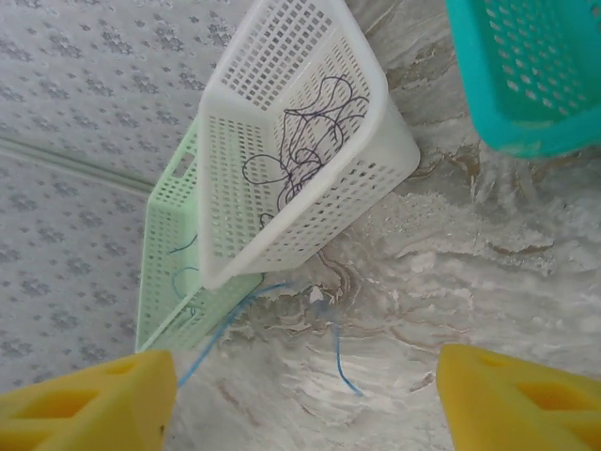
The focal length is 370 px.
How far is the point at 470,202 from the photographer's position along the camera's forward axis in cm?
27.7

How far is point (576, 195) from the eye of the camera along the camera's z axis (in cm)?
22.3

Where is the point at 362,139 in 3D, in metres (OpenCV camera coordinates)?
(0.039, -0.056, 0.236)

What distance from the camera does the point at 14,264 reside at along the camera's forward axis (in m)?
0.718

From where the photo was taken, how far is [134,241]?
0.887 meters

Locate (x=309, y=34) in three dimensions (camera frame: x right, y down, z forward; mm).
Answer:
(10, -242, 461)

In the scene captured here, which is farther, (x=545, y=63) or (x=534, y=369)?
(x=545, y=63)

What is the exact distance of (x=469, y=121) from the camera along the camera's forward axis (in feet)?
0.976

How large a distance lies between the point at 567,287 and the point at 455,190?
106mm

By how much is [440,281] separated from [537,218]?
3.13 inches

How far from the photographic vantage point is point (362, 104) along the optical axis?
15.83 inches

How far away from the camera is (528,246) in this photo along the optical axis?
23.8 cm

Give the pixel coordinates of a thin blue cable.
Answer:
(235, 315)

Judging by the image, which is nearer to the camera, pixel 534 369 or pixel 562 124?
pixel 534 369

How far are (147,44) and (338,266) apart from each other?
1.645ft

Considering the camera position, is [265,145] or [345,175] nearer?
[345,175]

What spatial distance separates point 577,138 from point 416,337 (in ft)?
0.627

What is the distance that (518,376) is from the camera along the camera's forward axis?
72 mm
